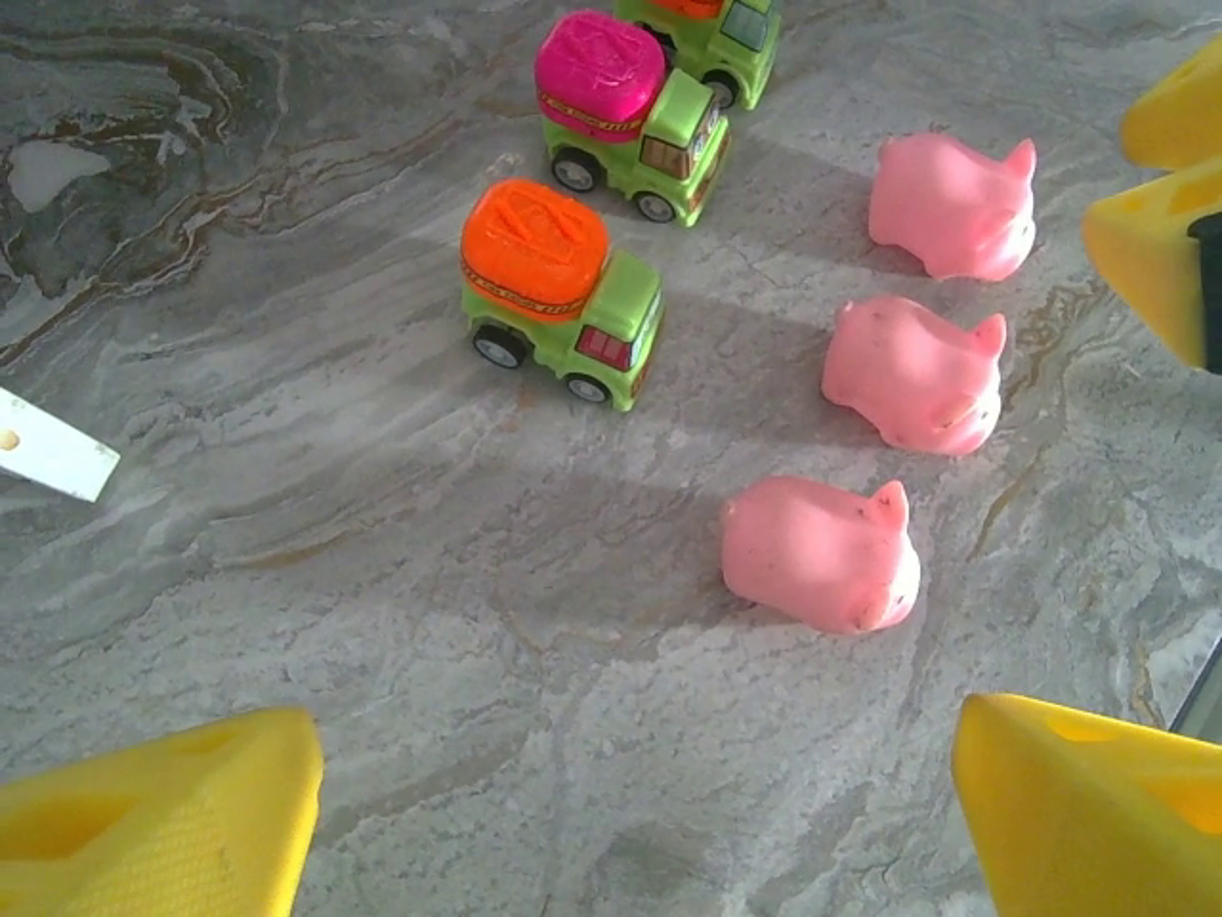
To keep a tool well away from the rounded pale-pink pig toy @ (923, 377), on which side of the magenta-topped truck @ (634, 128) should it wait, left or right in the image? left
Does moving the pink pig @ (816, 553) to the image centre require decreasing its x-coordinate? yes
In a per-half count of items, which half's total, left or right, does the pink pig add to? right
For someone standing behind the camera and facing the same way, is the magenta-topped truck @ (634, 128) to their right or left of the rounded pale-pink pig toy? left
